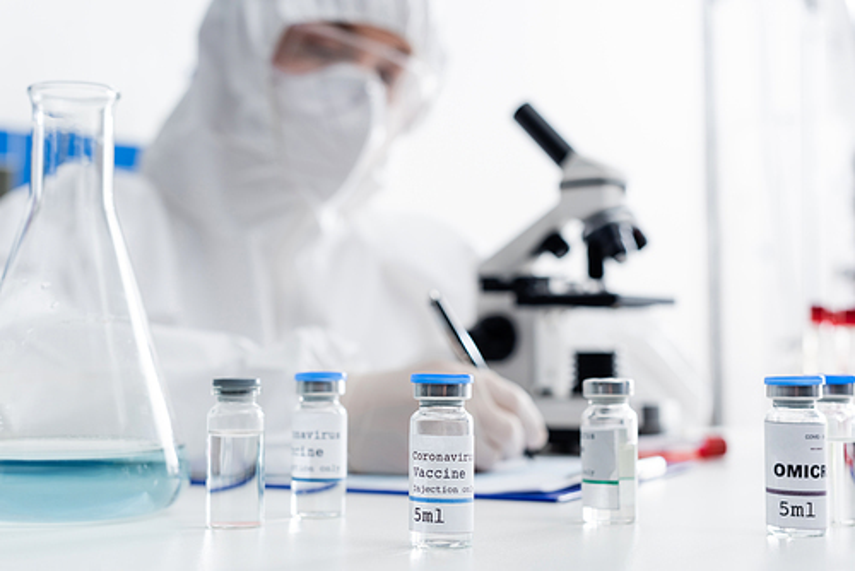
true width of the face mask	11.8 centimeters
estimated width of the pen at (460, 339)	1.1 centimeters
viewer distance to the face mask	110.9 centimeters
